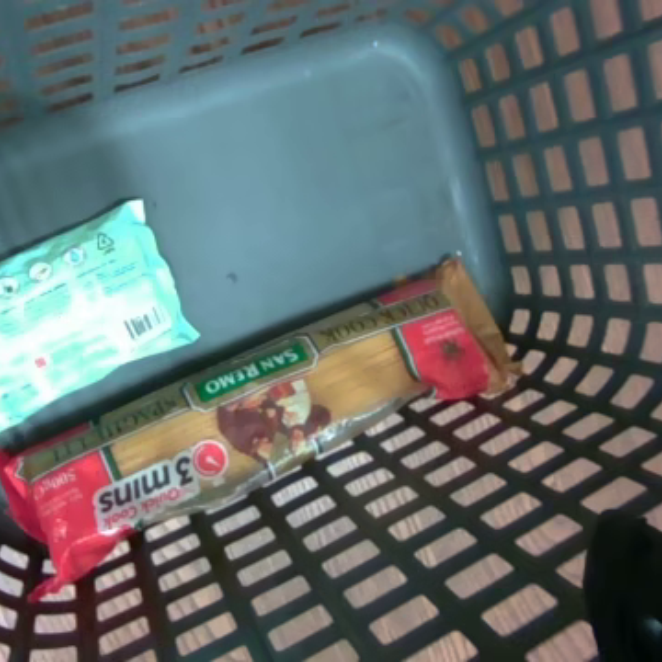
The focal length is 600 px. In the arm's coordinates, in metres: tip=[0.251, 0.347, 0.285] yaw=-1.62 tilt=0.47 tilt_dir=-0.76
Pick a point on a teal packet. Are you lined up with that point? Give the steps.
Teal packet: at (68, 311)
Where the gripper would land: (118, 349)
Offset right in the picture ≈ -0.025 m
Offset up in the picture ≈ 0.021 m
Picture right, in the arm's axes = (cos(yaw), sin(yaw)) = (cos(-1.62), sin(-1.62)) = (-0.049, -0.999)
Picture up, in the arm's axes = (-sin(yaw), cos(yaw)) = (0.999, -0.049)
Move = offset right × picture right + offset up × picture up = -0.025 × (-0.049, -0.999) + 0.021 × (0.999, -0.049) = (0.022, 0.024) m
Target = tip + move = (0.251, 0.347) + (0.022, 0.024) = (0.273, 0.371) m
Length of the move = √(0.022² + 0.024²) = 0.033 m
Lined up (within 0.02 m)? 0.033 ≥ 0.02, so no
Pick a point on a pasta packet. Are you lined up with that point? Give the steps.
Pasta packet: at (179, 451)
Where the gripper would land: (118, 349)
Offset right in the picture ≈ 0.029 m
Offset up in the picture ≈ -0.052 m
Picture right, in the arm's axes = (cos(yaw), sin(yaw)) = (cos(-1.62), sin(-1.62)) = (-0.049, -0.999)
Picture up, in the arm's axes = (-sin(yaw), cos(yaw)) = (0.999, -0.049)
Move = offset right × picture right + offset up × picture up = 0.029 × (-0.049, -0.999) + (-0.052) × (0.999, -0.049) = (-0.053, -0.026) m
Target = tip + move = (0.251, 0.347) + (-0.053, -0.026) = (0.198, 0.321) m
Length of the move = √((-0.053)² + (-0.026)²) = 0.059 m
Lined up (within 0.02 m)? 0.059 ≥ 0.02, so no
